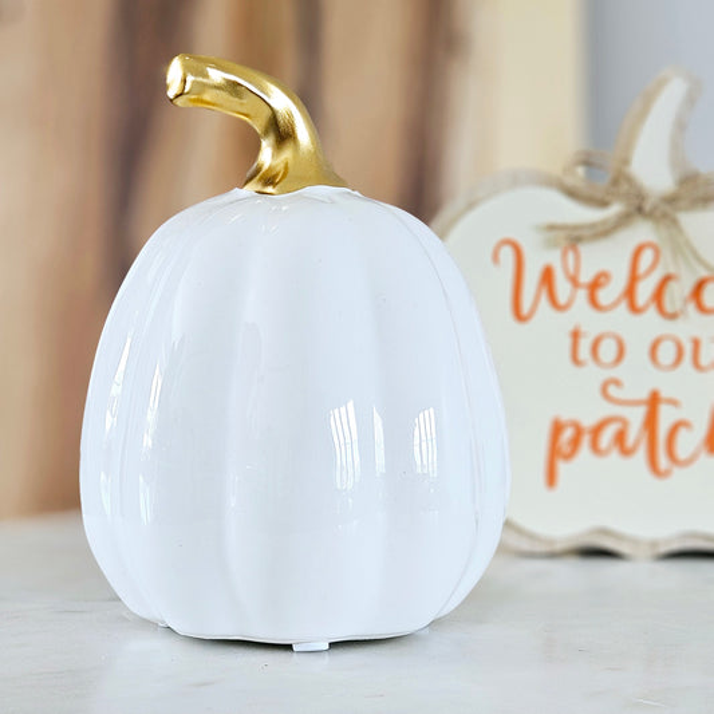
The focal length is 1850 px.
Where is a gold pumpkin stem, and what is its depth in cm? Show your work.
Position in the image: (263, 114)
Endpoints: (178, 55), (344, 185)
Size in the image = sqrt((344 - 178)^2 + (185 - 55)^2) = 211 px
Real size: about 5.3 cm
Distance = focal length * real size / size in the image = 1850 * 5.3 / 211 = 46.5 cm
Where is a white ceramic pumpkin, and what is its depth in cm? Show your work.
Position in the image: (290, 405)
Endpoints: (253, 71), (314, 646)
Size in the image = sqrt((314 - 253)^2 + (646 - 71)^2) = 578 px
Real size: about 13.9 cm
Distance = focal length * real size / size in the image = 1850 * 13.9 / 578 = 44.5 cm
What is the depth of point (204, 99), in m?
0.461
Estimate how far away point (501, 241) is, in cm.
59.1
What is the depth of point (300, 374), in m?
0.437
